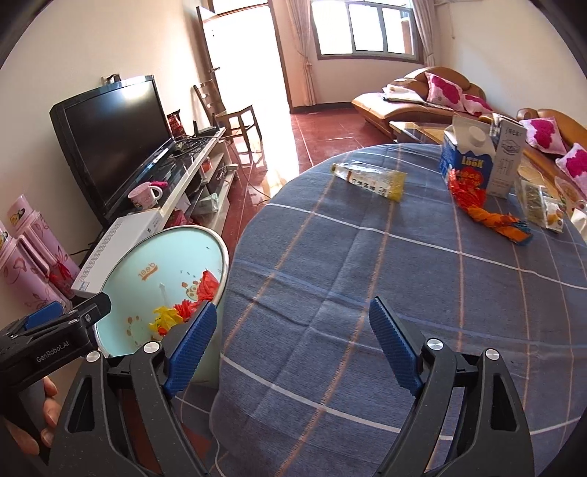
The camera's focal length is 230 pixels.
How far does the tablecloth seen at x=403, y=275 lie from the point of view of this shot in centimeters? 19 centimeters
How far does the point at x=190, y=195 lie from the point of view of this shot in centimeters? 108 centimeters
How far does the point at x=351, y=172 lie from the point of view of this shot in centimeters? 30 centimeters
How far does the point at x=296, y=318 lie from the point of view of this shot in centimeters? 18 centimeters
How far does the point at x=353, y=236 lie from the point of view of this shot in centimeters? 24 centimeters
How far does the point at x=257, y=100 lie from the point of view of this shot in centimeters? 301 centimeters
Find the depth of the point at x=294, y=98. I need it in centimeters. 299 centimeters
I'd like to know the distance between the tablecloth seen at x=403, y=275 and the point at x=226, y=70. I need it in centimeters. 325 centimeters
